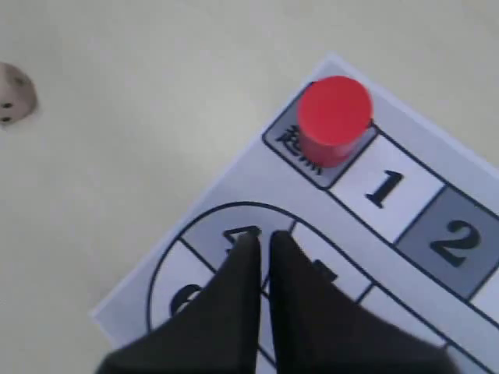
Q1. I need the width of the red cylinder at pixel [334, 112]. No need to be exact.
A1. 3 cm

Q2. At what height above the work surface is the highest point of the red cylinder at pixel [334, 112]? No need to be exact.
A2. 5 cm

